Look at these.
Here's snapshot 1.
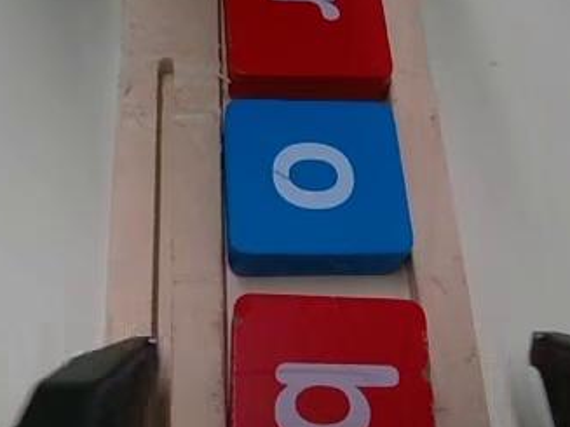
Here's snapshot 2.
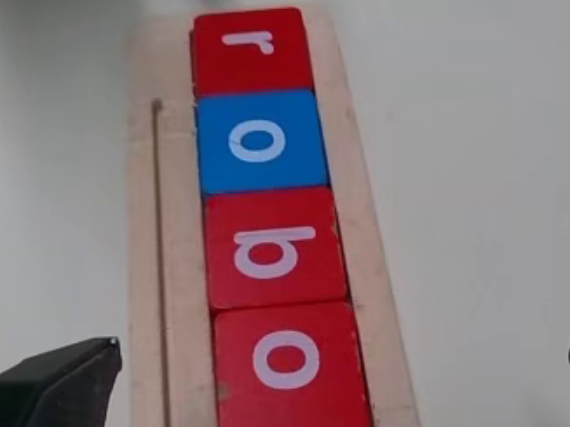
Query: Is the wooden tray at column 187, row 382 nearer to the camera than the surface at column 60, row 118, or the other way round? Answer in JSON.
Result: {"result": "wooden tray at column 187, row 382"}
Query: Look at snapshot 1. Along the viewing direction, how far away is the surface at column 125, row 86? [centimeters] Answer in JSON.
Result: {"result_cm": 13.9}
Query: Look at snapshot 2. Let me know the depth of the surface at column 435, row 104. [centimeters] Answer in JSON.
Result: {"result_cm": 19.7}
